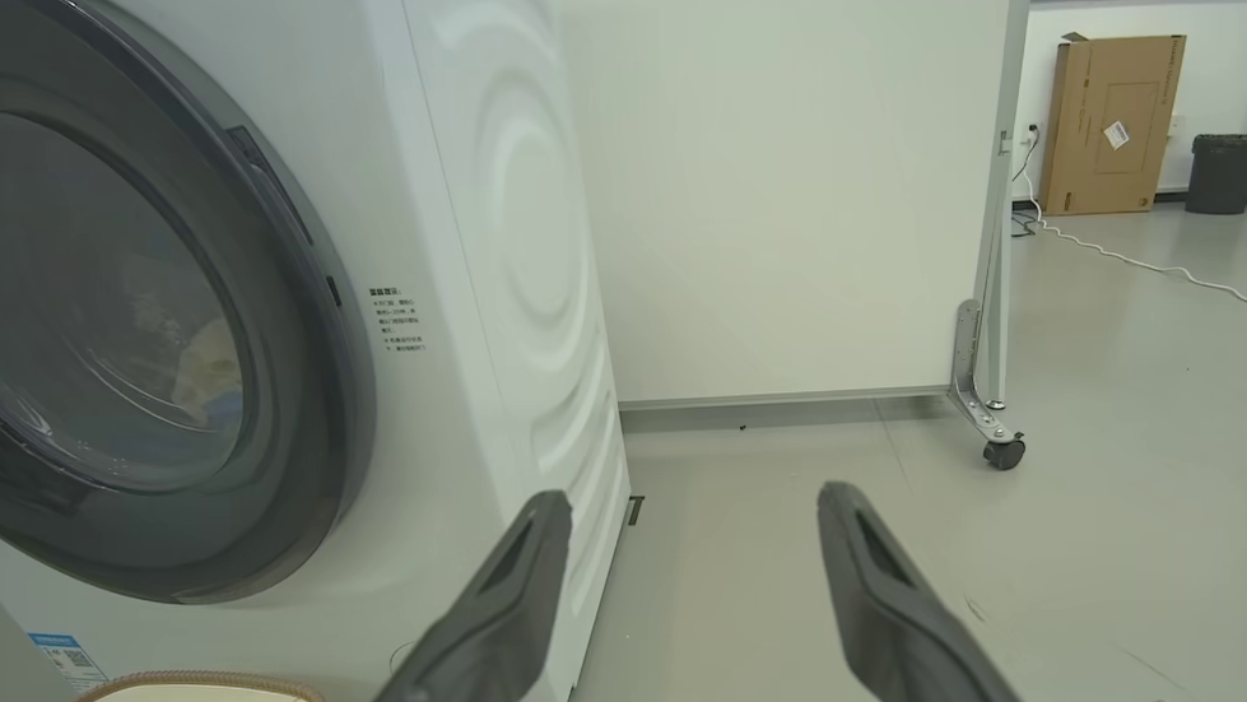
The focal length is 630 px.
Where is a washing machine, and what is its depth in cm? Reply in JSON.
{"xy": [249, 376], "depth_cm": 44.3}
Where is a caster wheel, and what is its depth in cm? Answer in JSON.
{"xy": [1001, 455], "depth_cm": 100.3}
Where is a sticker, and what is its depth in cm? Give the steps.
Position in the image: (396, 308)
Endpoints: (389, 287), (407, 352)
Size in the image = sqrt((407 - 389)^2 + (352 - 287)^2) = 67 px
True size: about 4.5 cm
Depth = focal length * true size / size in the image = 630 * 4.5 / 67 = 42.3 cm
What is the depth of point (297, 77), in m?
0.36
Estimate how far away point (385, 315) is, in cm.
42.7
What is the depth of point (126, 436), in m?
0.55
